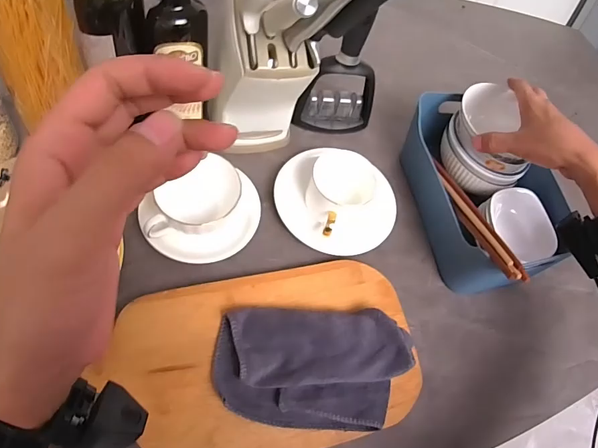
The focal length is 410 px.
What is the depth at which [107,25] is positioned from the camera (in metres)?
0.339

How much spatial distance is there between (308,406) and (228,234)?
0.614 ft

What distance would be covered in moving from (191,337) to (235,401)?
7.5 cm

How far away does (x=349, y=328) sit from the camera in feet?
1.242

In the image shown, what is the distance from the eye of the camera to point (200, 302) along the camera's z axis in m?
0.394

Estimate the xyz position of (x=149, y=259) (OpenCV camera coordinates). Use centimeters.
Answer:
(-15.6, 3.8, 41.2)

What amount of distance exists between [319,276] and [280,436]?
0.551 ft

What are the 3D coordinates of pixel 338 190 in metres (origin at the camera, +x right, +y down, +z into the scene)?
(0.043, -0.036, 0.447)

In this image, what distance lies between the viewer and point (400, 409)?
0.374 m

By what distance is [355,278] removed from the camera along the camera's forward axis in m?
0.434

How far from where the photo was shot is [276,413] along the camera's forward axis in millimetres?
343

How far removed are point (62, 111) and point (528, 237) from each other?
496 mm

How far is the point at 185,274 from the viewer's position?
0.415 meters

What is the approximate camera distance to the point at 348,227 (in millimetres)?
439

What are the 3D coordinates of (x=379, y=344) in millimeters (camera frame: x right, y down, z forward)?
(76, 112, 368)

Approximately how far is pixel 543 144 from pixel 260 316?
0.325m

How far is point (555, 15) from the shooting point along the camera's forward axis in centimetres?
140.2
